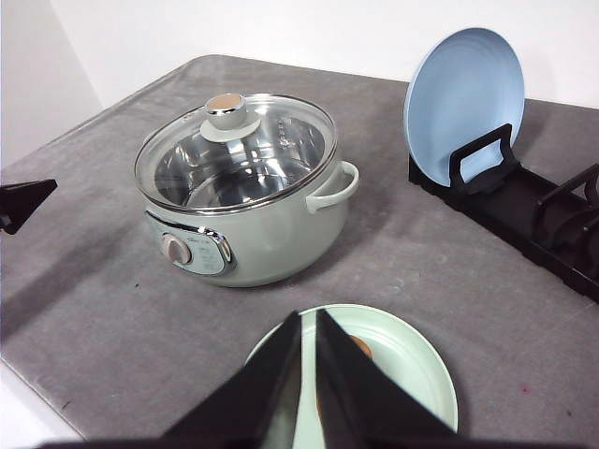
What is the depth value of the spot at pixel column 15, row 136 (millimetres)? 1411 millimetres.
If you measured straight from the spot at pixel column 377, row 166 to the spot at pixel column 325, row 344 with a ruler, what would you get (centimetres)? It's about 58.3 centimetres.
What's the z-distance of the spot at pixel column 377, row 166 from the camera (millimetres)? Looks like 662 millimetres.
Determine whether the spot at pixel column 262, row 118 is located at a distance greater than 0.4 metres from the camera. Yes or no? yes
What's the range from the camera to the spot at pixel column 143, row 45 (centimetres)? Somewhere near 126.0 centimetres.
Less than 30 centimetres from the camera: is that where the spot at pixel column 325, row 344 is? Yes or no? yes
